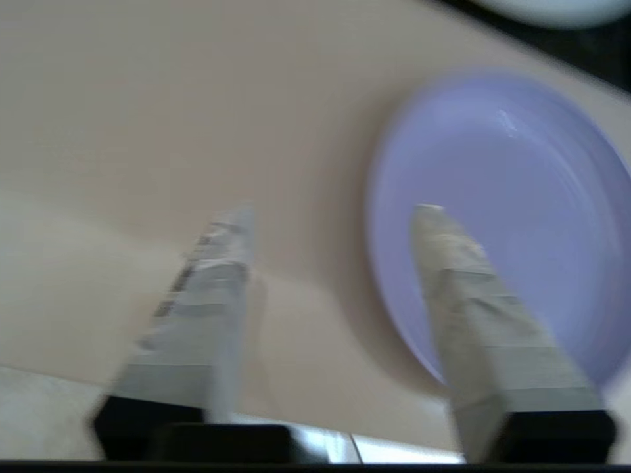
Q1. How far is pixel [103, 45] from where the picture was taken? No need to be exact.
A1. Its depth is about 21 centimetres.

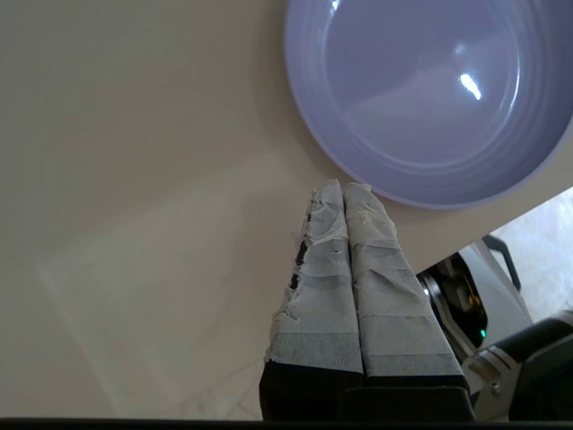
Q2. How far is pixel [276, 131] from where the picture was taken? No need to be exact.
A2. Its depth is about 26 centimetres.

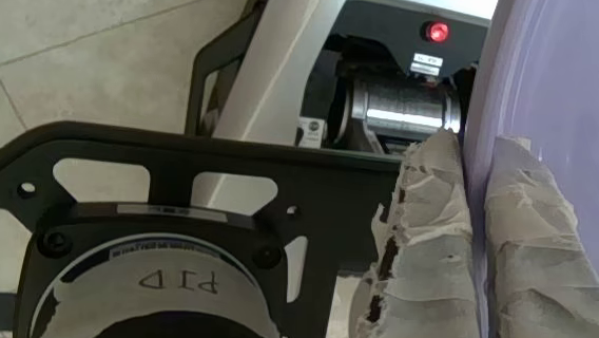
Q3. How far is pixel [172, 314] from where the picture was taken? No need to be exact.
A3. Its depth is about 21 centimetres.

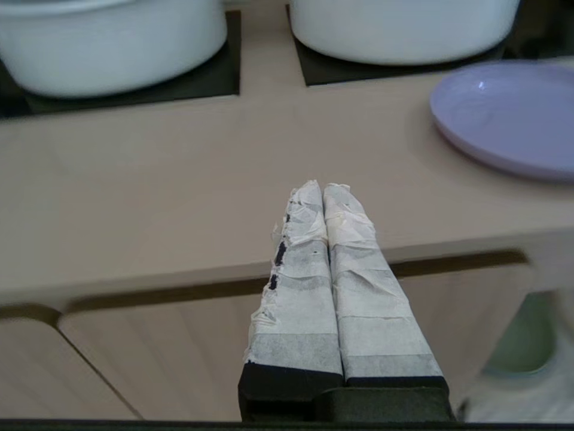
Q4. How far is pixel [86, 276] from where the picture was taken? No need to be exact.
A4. Its depth is about 29 centimetres.

